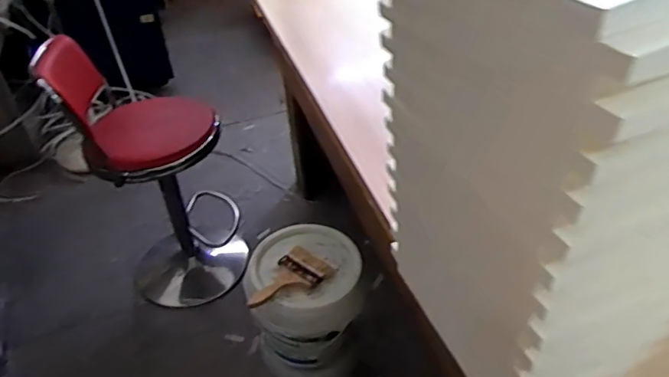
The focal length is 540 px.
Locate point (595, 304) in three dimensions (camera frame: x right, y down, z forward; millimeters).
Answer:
(205, 91, 425)

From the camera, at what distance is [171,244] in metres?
1.974

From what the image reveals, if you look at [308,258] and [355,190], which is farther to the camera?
[355,190]

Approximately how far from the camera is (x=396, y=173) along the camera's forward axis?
63.0cm

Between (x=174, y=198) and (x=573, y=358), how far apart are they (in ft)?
4.199

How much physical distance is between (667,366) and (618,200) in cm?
28.5

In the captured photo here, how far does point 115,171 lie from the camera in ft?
4.614

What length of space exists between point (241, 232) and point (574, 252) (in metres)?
1.676

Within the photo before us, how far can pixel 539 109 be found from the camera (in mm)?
580

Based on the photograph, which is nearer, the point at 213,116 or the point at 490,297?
the point at 490,297

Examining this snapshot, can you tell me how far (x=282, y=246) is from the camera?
1.223m

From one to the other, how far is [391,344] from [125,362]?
79.1cm

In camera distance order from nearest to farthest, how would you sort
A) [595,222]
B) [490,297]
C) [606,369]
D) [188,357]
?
[595,222] < [606,369] < [490,297] < [188,357]

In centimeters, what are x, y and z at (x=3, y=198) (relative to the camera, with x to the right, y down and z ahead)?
(-136.0, 3.9, 221.7)

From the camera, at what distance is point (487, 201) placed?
2.082 ft

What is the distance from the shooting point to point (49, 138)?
8.543ft

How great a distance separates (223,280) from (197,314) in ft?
0.475

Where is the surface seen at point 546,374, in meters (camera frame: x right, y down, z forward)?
(0.181, 0.158, 0.460)

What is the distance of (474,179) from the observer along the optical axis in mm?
629

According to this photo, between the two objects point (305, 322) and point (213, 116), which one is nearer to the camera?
point (305, 322)

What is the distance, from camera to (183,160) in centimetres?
145.9

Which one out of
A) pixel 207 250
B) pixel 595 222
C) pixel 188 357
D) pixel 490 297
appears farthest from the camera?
pixel 207 250

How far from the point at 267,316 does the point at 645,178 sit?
2.832 feet
